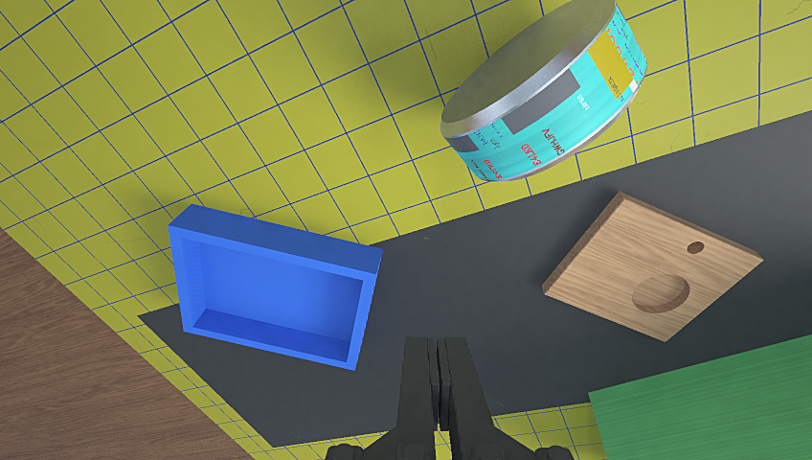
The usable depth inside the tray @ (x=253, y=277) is 21 mm.
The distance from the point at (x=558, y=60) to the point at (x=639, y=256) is 173 mm.
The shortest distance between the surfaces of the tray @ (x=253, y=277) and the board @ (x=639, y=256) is 118 mm.
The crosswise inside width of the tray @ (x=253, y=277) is 90 mm.
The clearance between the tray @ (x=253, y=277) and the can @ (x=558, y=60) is 103 mm.
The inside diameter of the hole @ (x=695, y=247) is 10 mm.
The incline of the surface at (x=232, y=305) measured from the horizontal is 0°.
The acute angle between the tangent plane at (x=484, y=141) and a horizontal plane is 33°.
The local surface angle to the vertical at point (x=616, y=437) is 0°.
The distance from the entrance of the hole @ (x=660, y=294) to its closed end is 7 mm.
